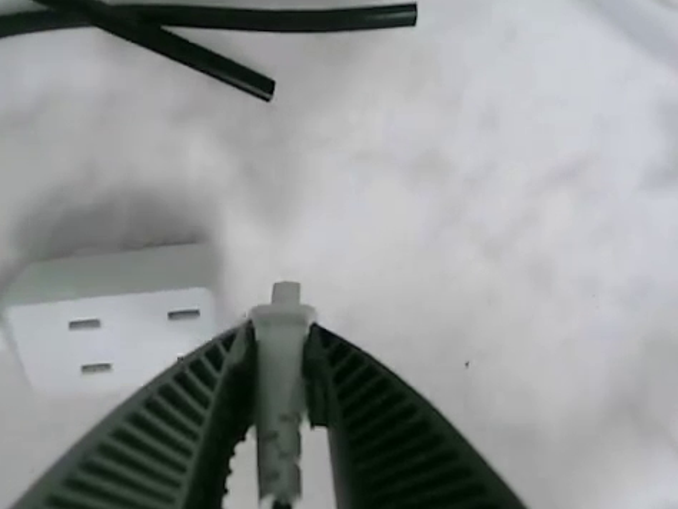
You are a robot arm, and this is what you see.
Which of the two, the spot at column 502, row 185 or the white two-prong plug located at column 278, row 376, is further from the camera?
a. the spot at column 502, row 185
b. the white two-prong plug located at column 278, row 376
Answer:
a
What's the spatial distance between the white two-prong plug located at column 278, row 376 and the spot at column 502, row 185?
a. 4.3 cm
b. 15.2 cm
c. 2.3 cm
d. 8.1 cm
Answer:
d
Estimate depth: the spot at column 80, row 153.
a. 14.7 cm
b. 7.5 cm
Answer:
a
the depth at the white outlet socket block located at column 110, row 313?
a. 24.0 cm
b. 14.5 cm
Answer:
b
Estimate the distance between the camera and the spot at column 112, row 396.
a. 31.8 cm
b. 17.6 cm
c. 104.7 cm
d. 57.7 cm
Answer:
b
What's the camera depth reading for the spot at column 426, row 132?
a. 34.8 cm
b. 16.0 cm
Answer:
b
